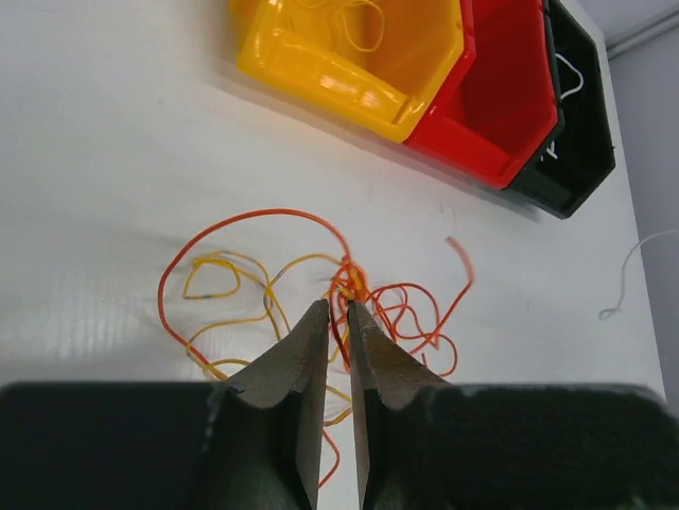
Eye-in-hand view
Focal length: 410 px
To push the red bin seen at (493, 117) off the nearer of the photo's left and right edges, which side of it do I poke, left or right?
left
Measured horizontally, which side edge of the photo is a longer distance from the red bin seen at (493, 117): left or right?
left
